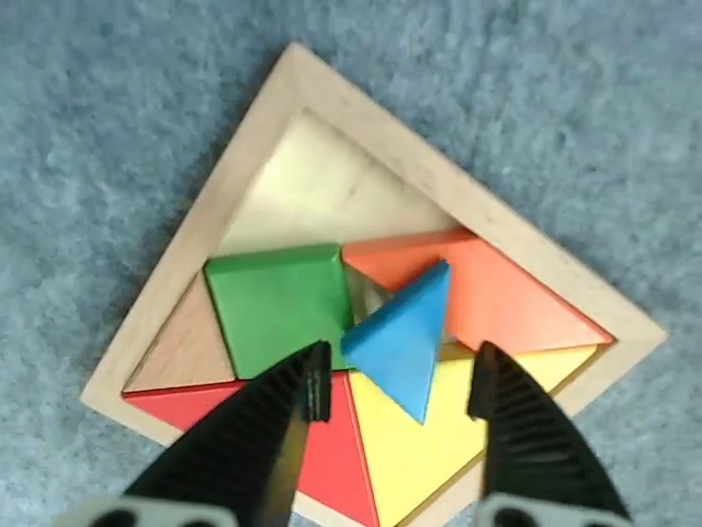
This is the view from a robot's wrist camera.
<question>Depth of the green square at pixel (275,302) from the viewer? Roughly is fine.</question>
<answer>roughly 13cm</answer>
<question>Is it the light blue triangle at pixel (400,342) or the red triangle at pixel (330,450) that's closer to the camera?</question>
<answer>the light blue triangle</answer>
<question>Need the closer of the square wooden tray at pixel (362,115) and the yellow triangle at pixel (417,450) to the camera.</question>
<answer>the square wooden tray</answer>
<question>Given the point at (40,77) and the point at (178,369), return the one closer to the camera.</question>
<answer>the point at (40,77)</answer>
<question>Which is nearer to the camera, would you say: the point at (564,338) or the point at (674,49)?</question>
<answer>the point at (674,49)</answer>
<question>Is the point at (111,282) nearer to the camera than the point at (501,129), or the other way round?</question>
<answer>the point at (501,129)</answer>
<question>What's the depth to the point at (632,42)? Roughly is fine.</question>
<answer>roughly 11cm</answer>
